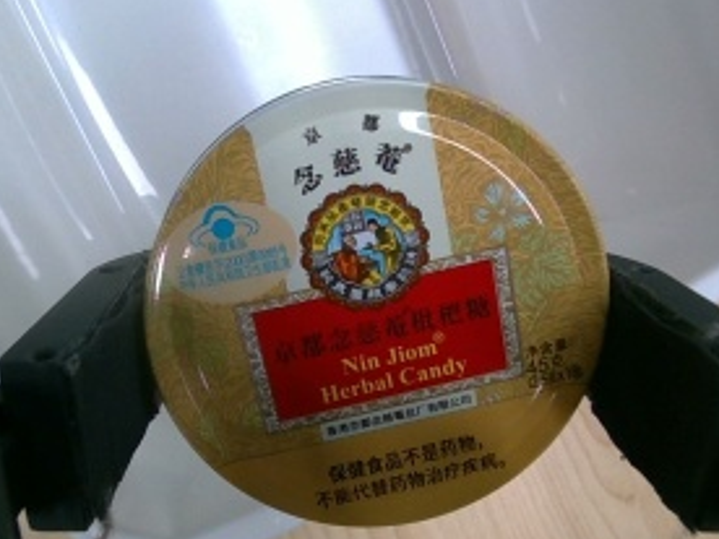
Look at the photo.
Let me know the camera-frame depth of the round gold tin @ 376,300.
Around 8.0 cm.
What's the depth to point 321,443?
Around 8.4 cm.
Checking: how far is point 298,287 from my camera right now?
Around 7.8 cm.
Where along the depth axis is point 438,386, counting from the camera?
Around 8.5 cm.
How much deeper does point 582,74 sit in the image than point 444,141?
Around 16.0 cm.
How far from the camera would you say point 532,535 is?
Around 28.1 cm.
